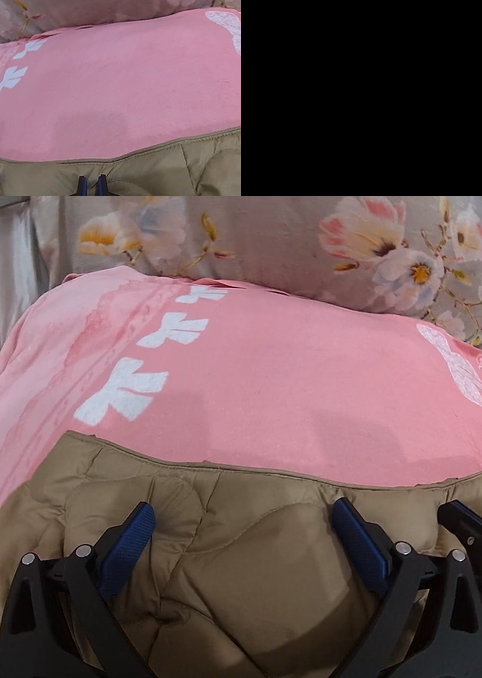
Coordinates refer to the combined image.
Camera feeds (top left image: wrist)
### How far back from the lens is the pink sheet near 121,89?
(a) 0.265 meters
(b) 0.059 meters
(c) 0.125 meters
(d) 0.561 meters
a

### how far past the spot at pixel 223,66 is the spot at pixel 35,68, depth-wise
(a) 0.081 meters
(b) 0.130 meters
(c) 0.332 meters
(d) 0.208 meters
b

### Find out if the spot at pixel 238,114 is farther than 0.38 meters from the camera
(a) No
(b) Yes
a

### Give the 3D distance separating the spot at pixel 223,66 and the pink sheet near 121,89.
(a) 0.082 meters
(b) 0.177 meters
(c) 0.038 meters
b

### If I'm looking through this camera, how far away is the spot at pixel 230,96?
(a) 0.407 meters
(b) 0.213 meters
b

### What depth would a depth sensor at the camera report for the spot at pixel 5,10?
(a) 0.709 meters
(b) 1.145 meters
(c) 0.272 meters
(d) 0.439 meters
d

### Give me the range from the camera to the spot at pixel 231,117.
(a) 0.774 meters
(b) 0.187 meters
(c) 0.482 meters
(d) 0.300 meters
b

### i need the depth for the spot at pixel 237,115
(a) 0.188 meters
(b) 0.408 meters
a

